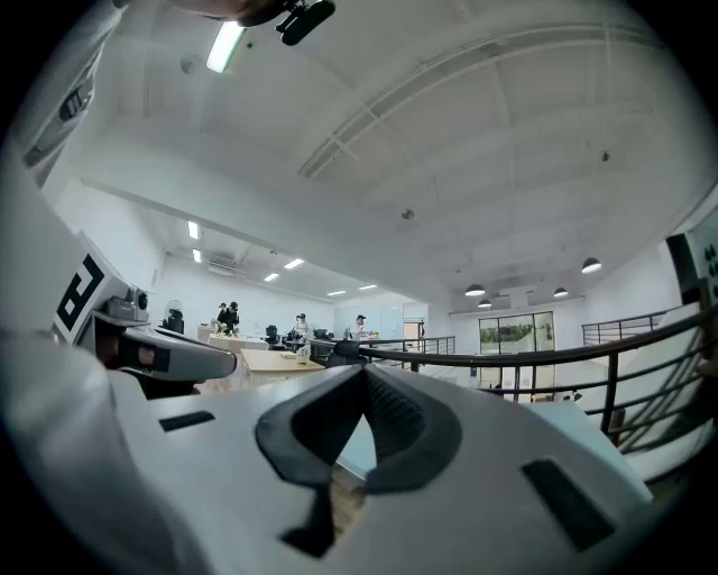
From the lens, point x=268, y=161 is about 74 inches away.
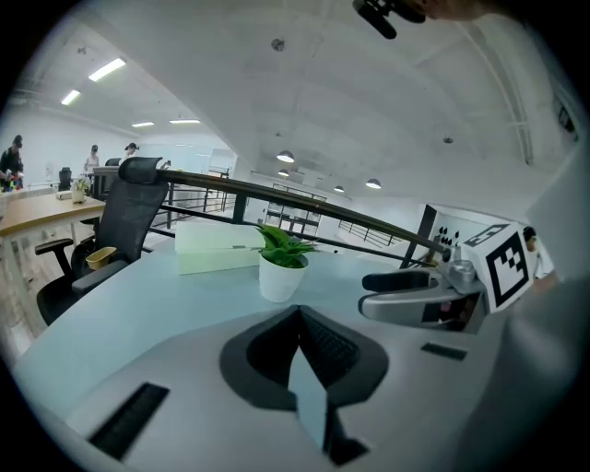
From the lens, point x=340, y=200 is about 304 inches away.
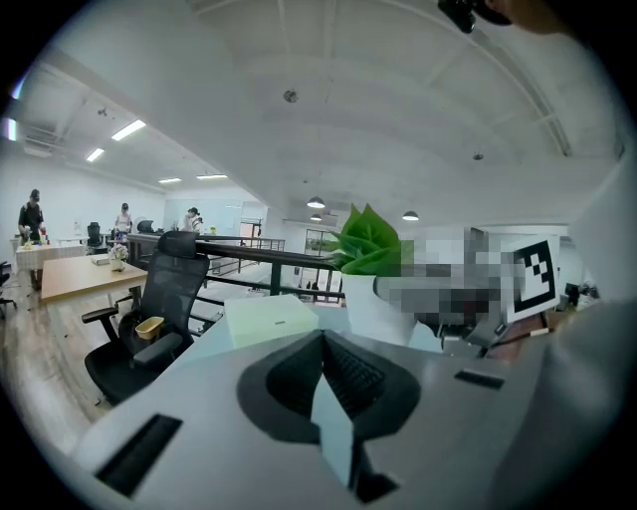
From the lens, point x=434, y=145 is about 94 inches away.
